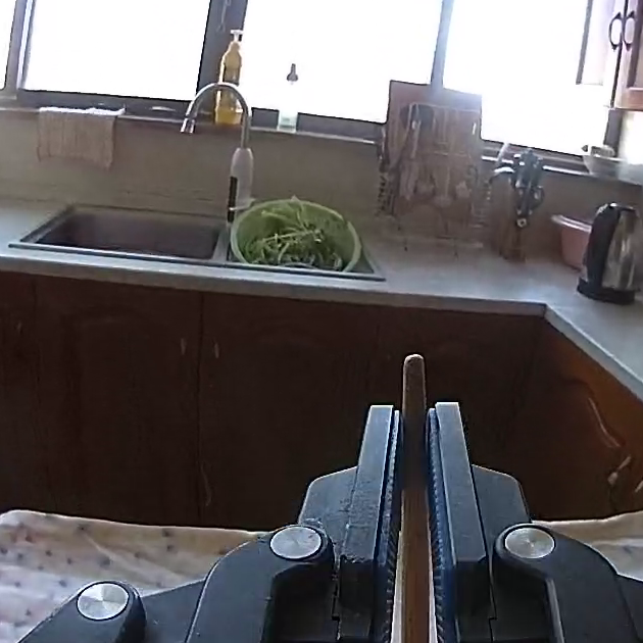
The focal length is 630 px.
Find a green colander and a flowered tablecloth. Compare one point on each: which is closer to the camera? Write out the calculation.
Green colander: pixel (295, 234), depth ≈ 147.9 cm
Flowered tablecloth: pixel (48, 571), depth ≈ 44.0 cm
Compare the depths: 44.0 < 147.9
Answer: flowered tablecloth
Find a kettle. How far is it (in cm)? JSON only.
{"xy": [612, 253], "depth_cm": 142.2}
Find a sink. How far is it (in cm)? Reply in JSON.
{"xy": [121, 234], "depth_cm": 143.5}
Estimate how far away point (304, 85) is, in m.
1.83
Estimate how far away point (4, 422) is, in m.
1.16
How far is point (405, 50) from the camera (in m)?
1.89
